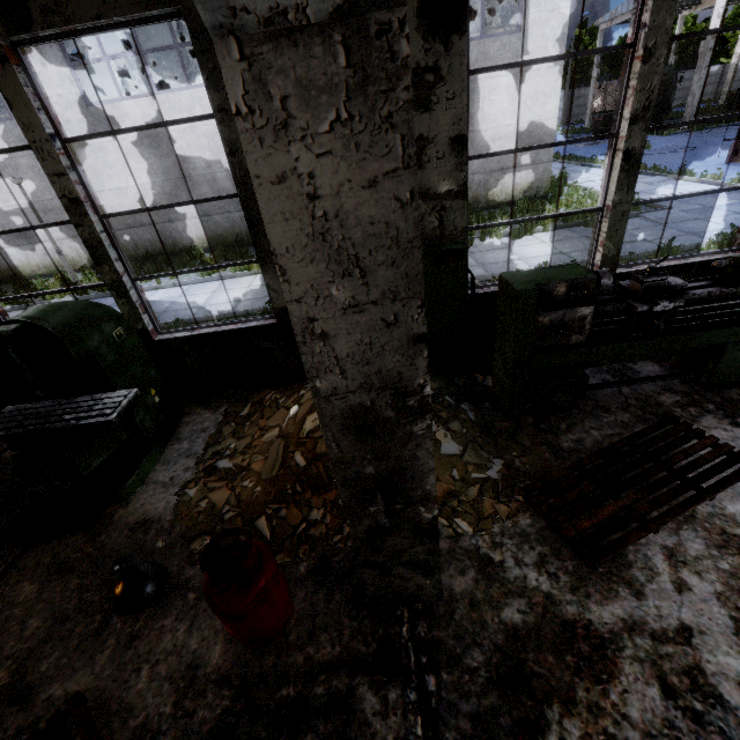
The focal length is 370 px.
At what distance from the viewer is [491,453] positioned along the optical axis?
12.6 feet

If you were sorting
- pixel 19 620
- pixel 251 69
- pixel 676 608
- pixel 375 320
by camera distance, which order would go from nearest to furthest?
1. pixel 251 69
2. pixel 375 320
3. pixel 676 608
4. pixel 19 620

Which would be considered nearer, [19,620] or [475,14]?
[19,620]

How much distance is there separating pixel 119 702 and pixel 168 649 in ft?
1.19

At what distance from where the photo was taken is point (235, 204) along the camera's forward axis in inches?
526

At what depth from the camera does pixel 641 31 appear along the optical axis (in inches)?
143

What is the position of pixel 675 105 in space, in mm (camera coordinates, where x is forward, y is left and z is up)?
(46938, -38797, 33516)

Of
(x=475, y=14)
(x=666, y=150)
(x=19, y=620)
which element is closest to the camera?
(x=19, y=620)

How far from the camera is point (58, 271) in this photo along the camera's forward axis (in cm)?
1316

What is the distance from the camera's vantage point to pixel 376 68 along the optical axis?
108cm

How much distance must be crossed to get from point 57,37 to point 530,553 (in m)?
6.32

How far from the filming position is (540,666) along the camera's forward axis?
2.39m

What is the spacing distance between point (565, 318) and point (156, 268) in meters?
13.2

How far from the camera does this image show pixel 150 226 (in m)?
13.6

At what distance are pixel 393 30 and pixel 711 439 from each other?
173 inches

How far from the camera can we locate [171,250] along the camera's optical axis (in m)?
14.1

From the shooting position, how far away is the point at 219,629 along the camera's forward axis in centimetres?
284

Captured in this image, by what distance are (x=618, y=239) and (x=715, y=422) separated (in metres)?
2.37

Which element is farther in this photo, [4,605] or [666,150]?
[666,150]

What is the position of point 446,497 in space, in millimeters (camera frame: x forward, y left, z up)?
(3500, -727, -1209)

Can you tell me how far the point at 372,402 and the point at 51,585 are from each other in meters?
3.76

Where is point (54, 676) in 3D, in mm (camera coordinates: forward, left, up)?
(2723, 2319, -2259)

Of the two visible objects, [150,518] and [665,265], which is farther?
[665,265]
